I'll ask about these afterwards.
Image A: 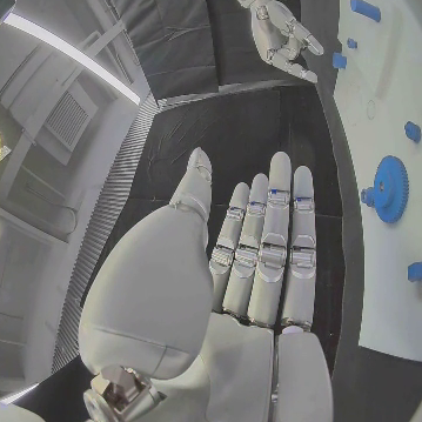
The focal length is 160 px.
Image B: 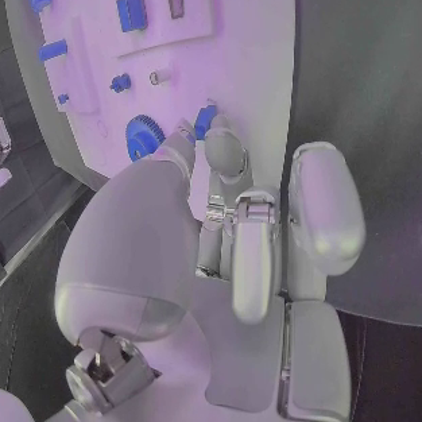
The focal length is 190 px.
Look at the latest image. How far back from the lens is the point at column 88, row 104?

19.2 centimetres.

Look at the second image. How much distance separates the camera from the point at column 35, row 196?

93.6 centimetres.

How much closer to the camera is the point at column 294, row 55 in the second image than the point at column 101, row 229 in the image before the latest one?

102.8 centimetres.

